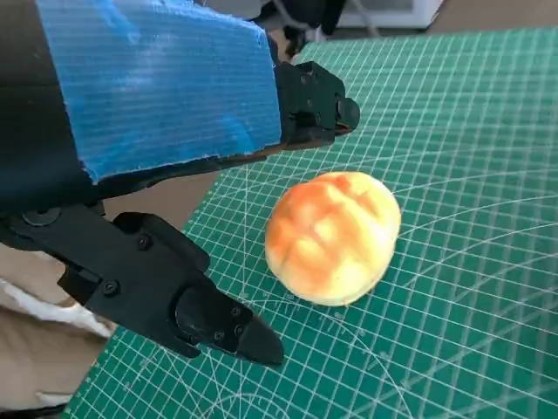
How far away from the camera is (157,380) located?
0.21m

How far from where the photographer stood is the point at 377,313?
183mm

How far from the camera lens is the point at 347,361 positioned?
174 mm

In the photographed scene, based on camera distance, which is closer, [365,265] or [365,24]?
[365,265]

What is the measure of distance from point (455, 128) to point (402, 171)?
0.160ft

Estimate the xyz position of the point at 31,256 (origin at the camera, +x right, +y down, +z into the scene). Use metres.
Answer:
(-0.369, 0.067, 0.507)

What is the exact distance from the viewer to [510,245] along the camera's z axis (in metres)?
0.18

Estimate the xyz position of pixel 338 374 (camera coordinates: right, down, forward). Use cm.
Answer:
(3.1, 8.3, 17.2)

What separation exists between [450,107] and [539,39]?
86 millimetres

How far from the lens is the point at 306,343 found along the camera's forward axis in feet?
0.61

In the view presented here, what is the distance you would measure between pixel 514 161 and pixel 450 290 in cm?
9.2

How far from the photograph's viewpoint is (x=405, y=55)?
296 mm

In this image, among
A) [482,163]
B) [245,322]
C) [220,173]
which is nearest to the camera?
[245,322]

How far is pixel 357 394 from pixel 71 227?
151mm

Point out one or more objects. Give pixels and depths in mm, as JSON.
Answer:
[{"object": "bread", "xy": [331, 237], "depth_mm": 167}]

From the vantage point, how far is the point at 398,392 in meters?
0.16

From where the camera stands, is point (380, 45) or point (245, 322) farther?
point (380, 45)

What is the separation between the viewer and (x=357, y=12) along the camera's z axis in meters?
1.39
